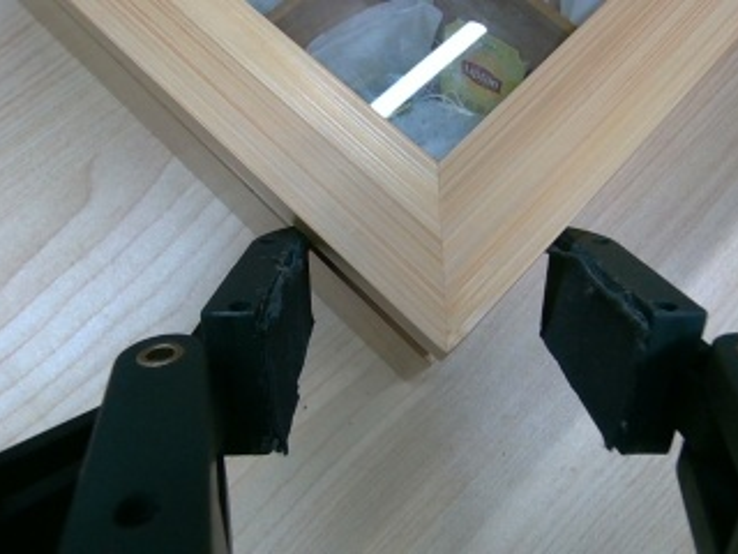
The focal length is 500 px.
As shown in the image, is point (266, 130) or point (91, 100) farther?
point (91, 100)

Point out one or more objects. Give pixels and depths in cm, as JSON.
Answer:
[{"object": "tea box", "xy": [413, 220], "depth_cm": 10.0}]

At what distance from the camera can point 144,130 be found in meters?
0.190

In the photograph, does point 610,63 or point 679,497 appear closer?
point 610,63

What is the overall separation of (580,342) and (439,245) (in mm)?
32

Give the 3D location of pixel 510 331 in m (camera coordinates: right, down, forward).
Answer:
(0.049, 0.019, 0.170)

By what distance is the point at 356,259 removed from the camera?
0.098m

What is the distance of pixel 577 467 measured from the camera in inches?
6.24

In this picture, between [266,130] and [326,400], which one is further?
[326,400]

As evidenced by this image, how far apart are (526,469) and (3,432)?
16.7 cm

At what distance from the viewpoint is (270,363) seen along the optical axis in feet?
0.266

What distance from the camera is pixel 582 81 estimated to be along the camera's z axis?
10.8 centimetres

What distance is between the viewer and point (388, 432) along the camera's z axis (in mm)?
162

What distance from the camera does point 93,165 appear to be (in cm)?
18.6

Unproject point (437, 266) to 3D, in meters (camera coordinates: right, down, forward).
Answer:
(0.014, -0.002, 0.098)

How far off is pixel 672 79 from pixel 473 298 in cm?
6.7

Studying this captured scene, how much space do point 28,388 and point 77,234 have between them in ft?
0.176

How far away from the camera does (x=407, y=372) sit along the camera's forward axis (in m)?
0.166
